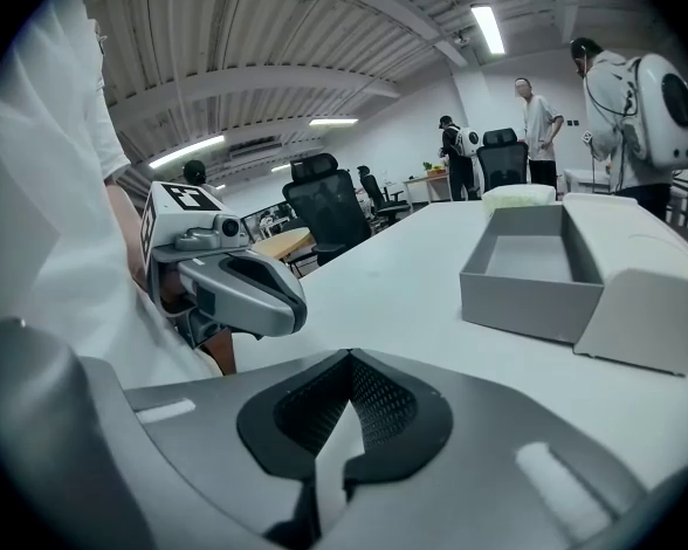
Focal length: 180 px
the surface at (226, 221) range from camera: 16 cm
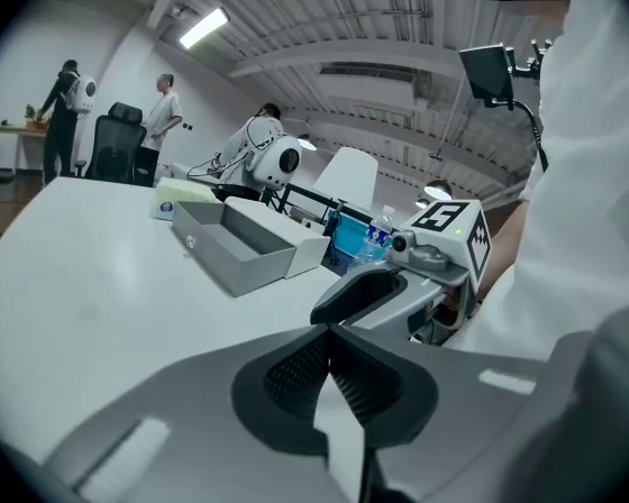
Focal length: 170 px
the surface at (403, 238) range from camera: 16 cm
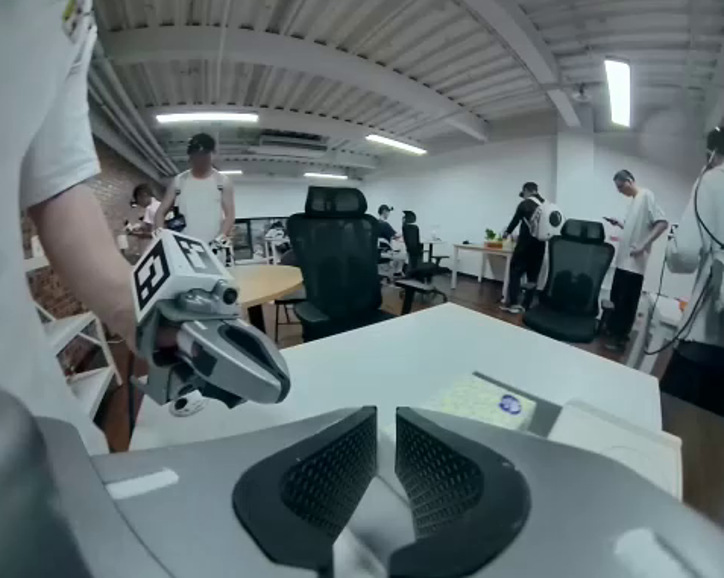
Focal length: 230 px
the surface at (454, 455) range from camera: 7 cm
